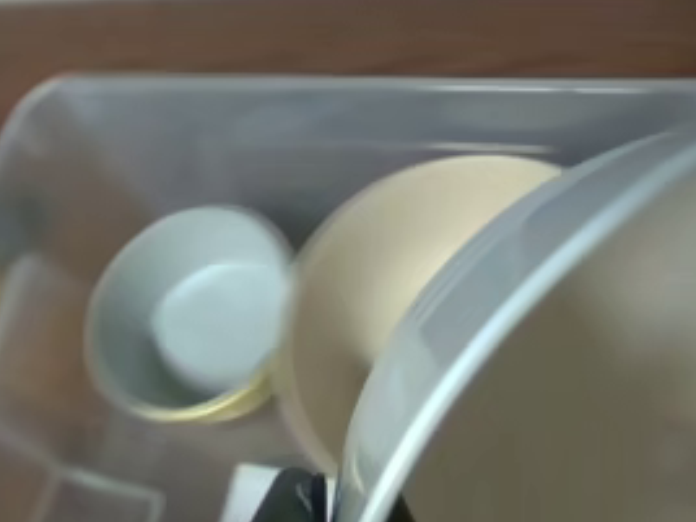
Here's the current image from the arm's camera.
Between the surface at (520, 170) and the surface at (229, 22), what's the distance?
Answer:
348 millimetres.
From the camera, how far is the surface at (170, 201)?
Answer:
531 millimetres.
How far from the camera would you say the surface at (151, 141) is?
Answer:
472 millimetres.
